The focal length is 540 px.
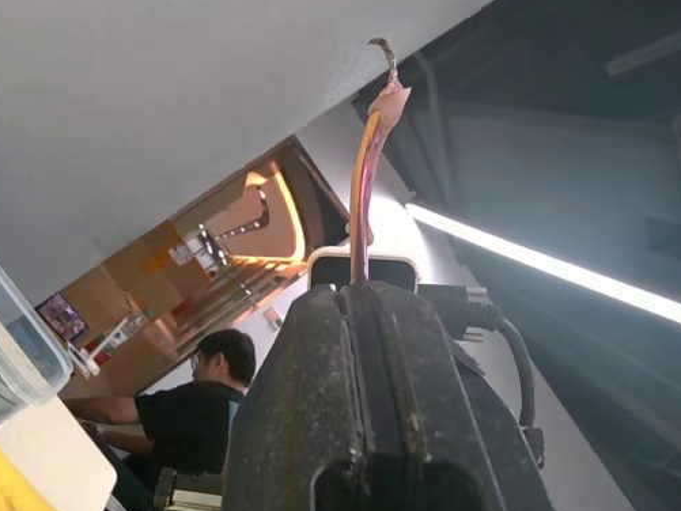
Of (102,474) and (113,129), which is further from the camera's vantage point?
(113,129)

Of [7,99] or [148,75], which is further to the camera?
[148,75]

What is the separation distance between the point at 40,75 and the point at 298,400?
30.87 inches

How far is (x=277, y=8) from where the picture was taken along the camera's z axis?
2.824ft

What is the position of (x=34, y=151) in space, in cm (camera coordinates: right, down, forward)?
(-45.1, -15.3, 76.0)

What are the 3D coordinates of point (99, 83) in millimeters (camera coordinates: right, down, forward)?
(-347, -248, 752)

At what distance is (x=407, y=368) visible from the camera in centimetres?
6.6

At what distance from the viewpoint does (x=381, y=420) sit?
0.200 ft

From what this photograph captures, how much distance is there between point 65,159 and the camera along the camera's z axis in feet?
2.655

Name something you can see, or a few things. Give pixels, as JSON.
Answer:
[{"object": "person", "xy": [192, 400]}]

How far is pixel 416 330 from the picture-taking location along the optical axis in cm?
7.4

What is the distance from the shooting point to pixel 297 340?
0.235 ft

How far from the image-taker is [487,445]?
6.2 centimetres

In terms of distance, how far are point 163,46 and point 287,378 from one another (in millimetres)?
822

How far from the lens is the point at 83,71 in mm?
723

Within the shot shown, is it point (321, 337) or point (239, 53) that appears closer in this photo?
point (321, 337)

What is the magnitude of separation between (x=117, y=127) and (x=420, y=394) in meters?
0.878

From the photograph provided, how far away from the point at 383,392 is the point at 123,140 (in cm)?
90.2
